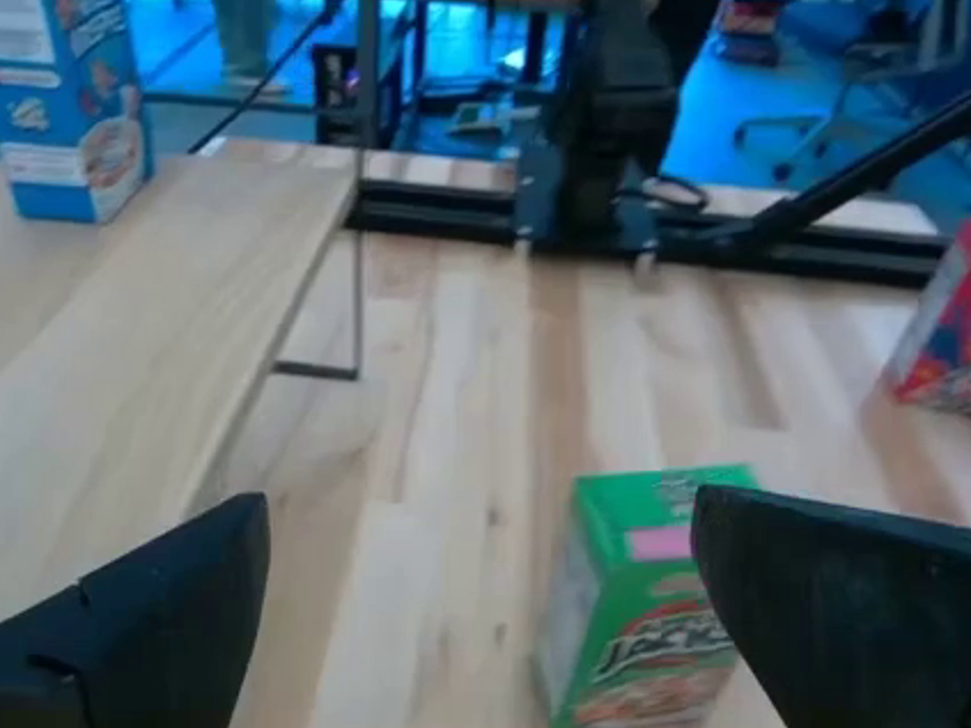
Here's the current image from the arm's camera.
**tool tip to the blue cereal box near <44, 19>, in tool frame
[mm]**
Left: 160 millimetres, up: 97 millimetres, forward: 238 millimetres.

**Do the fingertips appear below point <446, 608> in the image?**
No.

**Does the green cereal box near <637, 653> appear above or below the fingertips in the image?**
Below.

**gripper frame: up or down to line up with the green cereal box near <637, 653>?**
Down.

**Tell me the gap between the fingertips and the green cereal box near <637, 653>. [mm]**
210 millimetres.

